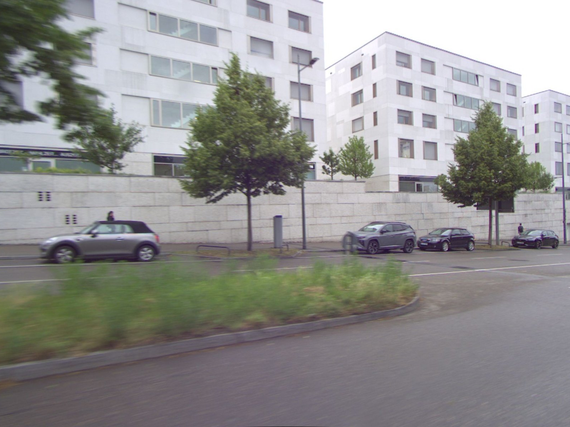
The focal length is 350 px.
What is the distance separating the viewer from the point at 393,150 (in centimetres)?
3615

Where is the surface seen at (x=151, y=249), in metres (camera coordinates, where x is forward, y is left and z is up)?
(12.86, 4.88, -1.28)

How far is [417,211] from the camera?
3085cm

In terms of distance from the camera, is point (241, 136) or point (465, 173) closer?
point (241, 136)

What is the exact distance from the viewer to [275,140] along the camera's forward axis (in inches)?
591

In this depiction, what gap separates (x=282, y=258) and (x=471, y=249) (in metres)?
14.3

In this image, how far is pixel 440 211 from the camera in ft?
106

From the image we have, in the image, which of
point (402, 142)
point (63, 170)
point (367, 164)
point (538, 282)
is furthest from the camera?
point (402, 142)

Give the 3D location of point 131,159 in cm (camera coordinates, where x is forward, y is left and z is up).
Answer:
(2381, 1033, 348)

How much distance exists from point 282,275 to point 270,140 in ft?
27.1

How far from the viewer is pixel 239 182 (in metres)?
18.3

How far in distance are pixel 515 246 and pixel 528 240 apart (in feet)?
3.05

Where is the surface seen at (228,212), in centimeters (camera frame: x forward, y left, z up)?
(2203, 354, 7)

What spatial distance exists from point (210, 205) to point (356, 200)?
38.4ft

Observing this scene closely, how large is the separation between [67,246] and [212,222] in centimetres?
1027

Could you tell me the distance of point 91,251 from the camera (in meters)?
12.0

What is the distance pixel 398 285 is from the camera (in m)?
6.16

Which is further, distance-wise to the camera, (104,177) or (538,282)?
(104,177)

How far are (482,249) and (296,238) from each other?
12.3 metres

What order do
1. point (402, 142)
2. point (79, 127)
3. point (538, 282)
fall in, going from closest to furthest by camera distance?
point (79, 127)
point (538, 282)
point (402, 142)

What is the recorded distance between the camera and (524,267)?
486 inches

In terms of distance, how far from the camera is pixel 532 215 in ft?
134

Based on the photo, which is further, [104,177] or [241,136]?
[104,177]
